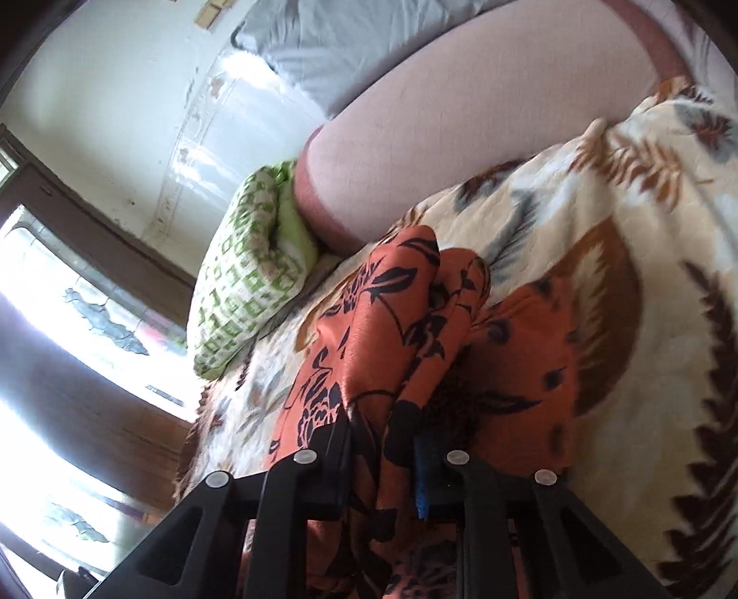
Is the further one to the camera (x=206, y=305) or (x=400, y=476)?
(x=206, y=305)

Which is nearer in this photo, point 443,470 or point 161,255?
point 443,470

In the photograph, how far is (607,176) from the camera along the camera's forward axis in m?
0.189

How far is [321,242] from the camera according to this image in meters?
0.589

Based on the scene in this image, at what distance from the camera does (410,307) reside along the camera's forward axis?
0.355 feet

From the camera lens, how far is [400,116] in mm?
375

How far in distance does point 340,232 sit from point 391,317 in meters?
0.452

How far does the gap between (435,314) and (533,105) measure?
0.376 metres

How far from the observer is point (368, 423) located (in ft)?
0.289

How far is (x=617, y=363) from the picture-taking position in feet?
0.434

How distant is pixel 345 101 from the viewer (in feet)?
1.535

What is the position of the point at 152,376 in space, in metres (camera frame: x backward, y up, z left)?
(-0.912, -0.291, 0.885)

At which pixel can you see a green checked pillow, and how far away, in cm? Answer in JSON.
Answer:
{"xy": [244, 293], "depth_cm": 51.6}

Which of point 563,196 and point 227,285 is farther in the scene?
point 227,285

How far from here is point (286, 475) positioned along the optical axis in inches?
2.49

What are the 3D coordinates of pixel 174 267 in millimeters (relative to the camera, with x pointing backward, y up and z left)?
(-1108, 161, 882)

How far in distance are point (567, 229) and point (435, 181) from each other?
0.243 m

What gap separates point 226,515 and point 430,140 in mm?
448

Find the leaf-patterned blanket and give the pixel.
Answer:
[657, 274]
